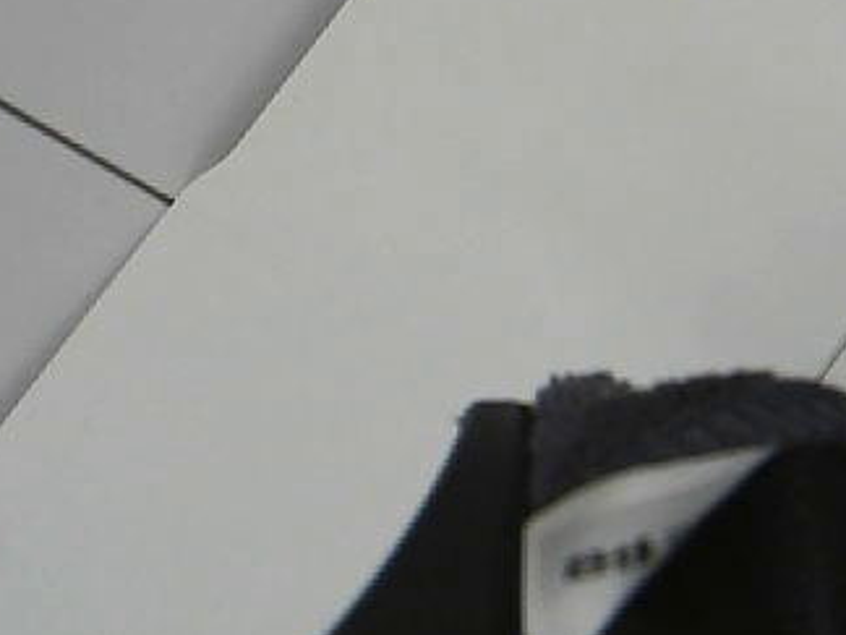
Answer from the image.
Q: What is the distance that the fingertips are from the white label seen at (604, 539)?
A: It's 0.031 m.
